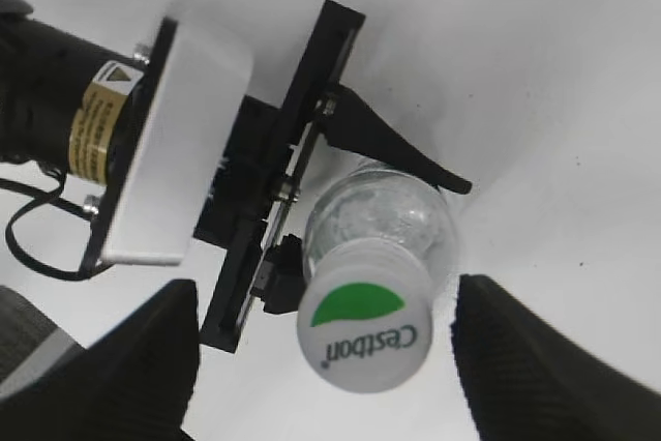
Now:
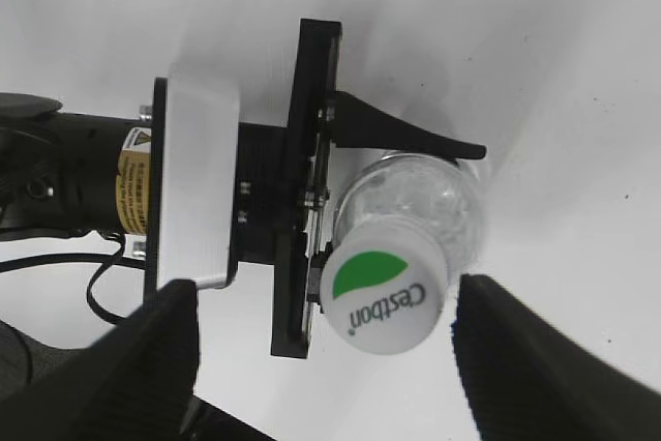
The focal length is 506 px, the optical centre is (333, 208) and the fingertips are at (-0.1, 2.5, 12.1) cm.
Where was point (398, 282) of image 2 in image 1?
[390, 321]
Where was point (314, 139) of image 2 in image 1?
[303, 128]
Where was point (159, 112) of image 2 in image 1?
[159, 58]
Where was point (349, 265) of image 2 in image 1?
[338, 293]
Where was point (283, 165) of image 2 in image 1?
[267, 148]
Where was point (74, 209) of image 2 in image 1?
[19, 133]
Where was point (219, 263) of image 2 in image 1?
[179, 241]
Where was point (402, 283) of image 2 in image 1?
[394, 322]
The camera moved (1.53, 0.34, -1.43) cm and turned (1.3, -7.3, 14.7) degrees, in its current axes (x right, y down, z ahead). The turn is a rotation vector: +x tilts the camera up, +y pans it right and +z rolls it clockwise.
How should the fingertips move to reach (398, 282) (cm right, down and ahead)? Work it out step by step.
Match in image 1: (390, 321)
Lens distortion: small
Without the rotation = (390, 321) rotated by (-1.3, 7.3, -14.7) degrees = (486, 309)
Parallax in x = 486 - 398 = 88 px
Pixels from centre = 486 - 333 = 153 px
Depth = (focal length × move right - pixels from centre × move ahead) / parallax = (506 × 1.53 - 153 × (-1.43)) / 88 = (774.18 - (-218.79)) / 88 = 992.97 / 88 = 11.3 cm
Right of the camera = (x - centre x) × depth / focal length = (398 - 333) × 11.3 / 506 = 1.5 cm
Down from the camera = (y - centre y) × depth / focal length = (282 - 208) × 11.3 / 506 = 1.7 cm
Offset = (right, down, depth) - fingertips = (1.5, 1.7, 11.3) - (-0.1, 2.5, 12.1) = (1.6, -0.8, -0.8) cm
Between the fingers? maybe
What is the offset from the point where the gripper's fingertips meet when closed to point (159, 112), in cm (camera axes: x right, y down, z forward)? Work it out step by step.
Match in image 1: (159, 58)
Lens distortion: small
Without the rotation = (159, 58) rotated by (-1.3, 7.3, -14.7) degrees = (199, 115)
Parallax in x = 199 - 159 = 40 px
Pixels from centre = 199 - 333 = -134 px
Depth = (focal length × move right - pixels from centre × move ahead) / parallax = (506 × 1.53 - (-134) × (-1.43)) / 40 = (774.18 - 191.62) / 40 = 582.56 / 40 = 14.6 cm
Right of the camera = (x - centre x) × depth / focal length = (159 - 333) × 14.6 / 506 = -5.0 cm
Down from the camera = (y - centre y) × depth / focal length = (112 - 208) × 14.6 / 506 = -2.8 cm
Offset = (right, down, depth) - fingertips = (-5.0, -2.8, 14.6) - (-0.1, 2.5, 12.1) = (-4.9, -5.3, 2.5) cm
Between the fingers? no
